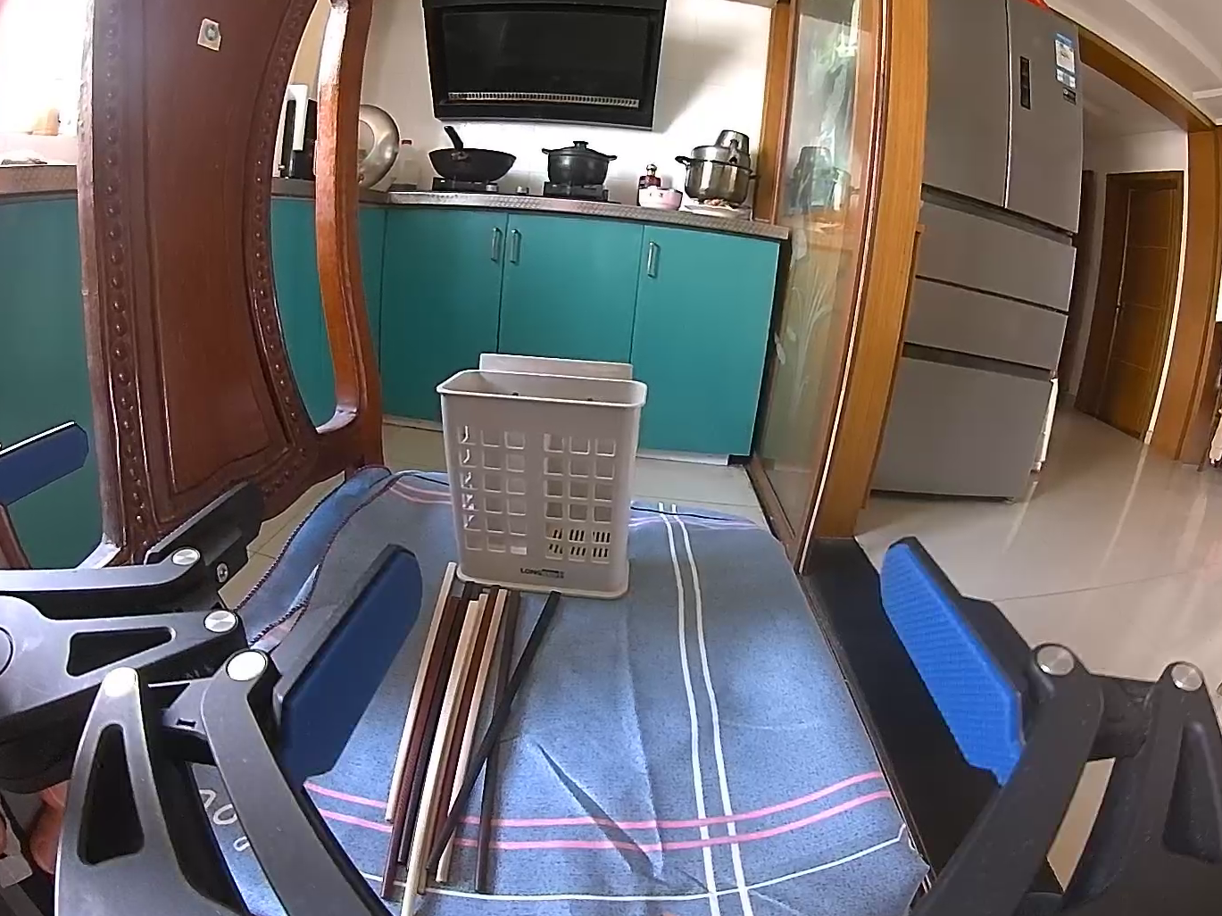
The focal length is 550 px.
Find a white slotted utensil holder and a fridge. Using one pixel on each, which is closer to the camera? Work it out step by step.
White slotted utensil holder: at (543, 483), depth ~ 37.2 cm
Fridge: at (993, 258), depth ~ 148.6 cm
Compare the depths: 37.2 < 148.6
Answer: white slotted utensil holder
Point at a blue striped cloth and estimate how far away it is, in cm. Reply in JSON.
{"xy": [663, 704], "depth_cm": 28.9}
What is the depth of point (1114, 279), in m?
3.10
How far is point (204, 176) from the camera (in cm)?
25.3
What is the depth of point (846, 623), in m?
1.04
